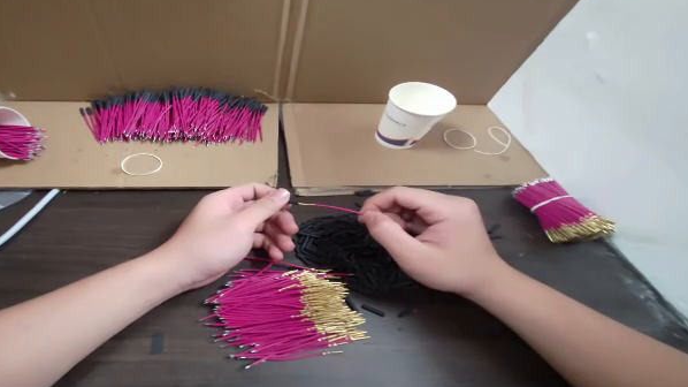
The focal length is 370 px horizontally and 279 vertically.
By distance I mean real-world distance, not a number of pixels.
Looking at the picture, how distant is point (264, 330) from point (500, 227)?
30.6cm

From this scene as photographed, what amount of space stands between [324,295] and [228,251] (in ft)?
0.327

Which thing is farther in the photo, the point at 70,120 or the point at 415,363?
the point at 70,120

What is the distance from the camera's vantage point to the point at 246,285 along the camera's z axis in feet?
1.002

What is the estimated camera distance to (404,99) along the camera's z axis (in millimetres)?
442

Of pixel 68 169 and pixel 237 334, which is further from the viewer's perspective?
pixel 68 169

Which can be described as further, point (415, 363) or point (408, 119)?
point (408, 119)

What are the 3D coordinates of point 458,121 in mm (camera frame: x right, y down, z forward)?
(154, -135, 579)

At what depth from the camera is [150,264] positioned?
262 millimetres

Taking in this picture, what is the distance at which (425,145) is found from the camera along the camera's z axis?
523mm

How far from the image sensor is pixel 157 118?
1.393 feet

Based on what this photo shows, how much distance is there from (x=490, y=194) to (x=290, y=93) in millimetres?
311

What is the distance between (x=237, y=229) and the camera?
0.931ft

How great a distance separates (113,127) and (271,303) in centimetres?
34.2

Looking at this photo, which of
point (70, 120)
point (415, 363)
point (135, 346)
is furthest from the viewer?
point (70, 120)

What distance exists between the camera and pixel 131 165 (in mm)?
383

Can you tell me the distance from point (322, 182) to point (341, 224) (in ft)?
0.260

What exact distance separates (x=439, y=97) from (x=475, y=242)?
23.7 cm

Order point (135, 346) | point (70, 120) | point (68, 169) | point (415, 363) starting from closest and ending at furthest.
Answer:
point (135, 346)
point (415, 363)
point (68, 169)
point (70, 120)

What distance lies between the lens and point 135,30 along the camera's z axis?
37.9cm

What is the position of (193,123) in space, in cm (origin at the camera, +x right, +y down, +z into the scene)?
(-18.7, -11.5, 42.8)

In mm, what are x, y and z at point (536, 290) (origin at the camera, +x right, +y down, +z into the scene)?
(137, 95, 312)

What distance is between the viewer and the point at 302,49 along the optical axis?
1.485 feet
